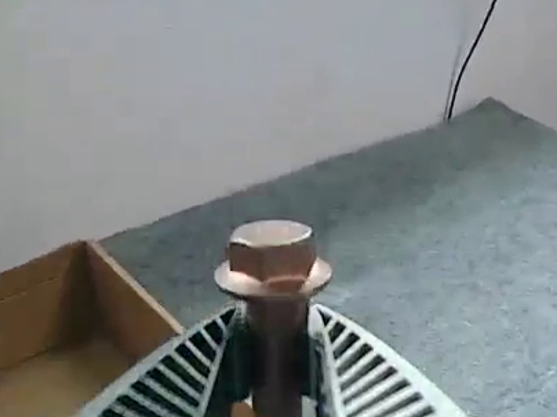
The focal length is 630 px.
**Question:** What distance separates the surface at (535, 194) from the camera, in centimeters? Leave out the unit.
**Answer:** 58.6

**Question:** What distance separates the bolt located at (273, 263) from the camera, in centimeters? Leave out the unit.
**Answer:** 10.5

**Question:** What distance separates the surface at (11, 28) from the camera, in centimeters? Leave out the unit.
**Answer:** 41.2

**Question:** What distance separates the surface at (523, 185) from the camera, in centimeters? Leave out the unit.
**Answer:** 60.2

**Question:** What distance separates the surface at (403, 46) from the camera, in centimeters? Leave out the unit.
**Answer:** 65.3

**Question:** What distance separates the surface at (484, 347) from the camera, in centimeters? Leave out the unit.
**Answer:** 40.1

